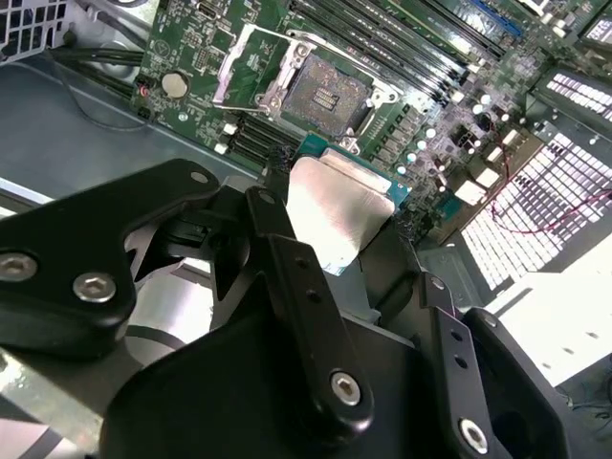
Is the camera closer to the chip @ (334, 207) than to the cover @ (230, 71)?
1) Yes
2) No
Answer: 1
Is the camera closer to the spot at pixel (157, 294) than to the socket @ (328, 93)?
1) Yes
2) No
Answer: 2
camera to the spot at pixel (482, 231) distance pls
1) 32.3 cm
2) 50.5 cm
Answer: 1
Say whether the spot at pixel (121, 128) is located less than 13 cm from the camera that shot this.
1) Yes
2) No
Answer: 2
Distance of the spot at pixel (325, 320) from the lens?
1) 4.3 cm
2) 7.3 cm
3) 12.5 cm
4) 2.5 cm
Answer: 2
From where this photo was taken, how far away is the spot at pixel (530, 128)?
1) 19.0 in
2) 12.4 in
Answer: 2
